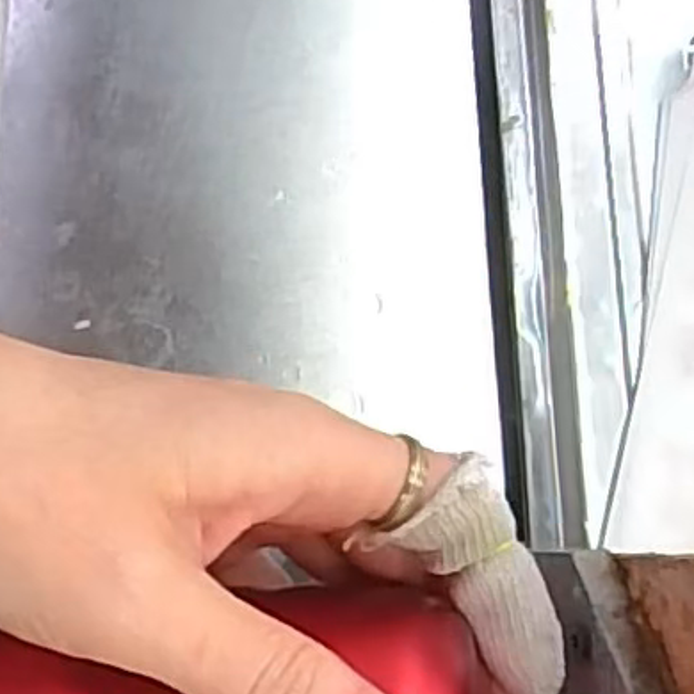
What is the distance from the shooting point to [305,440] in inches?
7.81

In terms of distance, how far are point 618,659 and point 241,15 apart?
0.835ft

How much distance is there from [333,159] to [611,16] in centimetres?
11.6

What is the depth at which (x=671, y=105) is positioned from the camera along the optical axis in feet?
1.196

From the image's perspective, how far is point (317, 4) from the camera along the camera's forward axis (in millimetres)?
367

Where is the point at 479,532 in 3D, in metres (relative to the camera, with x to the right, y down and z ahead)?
(0.028, 0.040, 0.217)

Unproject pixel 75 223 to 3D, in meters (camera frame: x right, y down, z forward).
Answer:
(-0.094, -0.043, 0.342)

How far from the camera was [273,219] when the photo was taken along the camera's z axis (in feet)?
1.143

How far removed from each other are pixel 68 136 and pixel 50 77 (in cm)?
2.3

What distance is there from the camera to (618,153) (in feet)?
1.188

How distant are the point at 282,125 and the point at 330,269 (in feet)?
0.182

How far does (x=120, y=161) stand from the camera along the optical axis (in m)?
0.349

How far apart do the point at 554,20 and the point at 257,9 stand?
0.109 metres

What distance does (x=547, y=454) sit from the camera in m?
0.328

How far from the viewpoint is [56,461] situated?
6.93 inches

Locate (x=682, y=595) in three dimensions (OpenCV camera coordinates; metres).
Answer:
(0.068, 0.051, 0.210)

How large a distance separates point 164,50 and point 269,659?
0.816 feet

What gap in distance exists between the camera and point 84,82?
1.155 feet
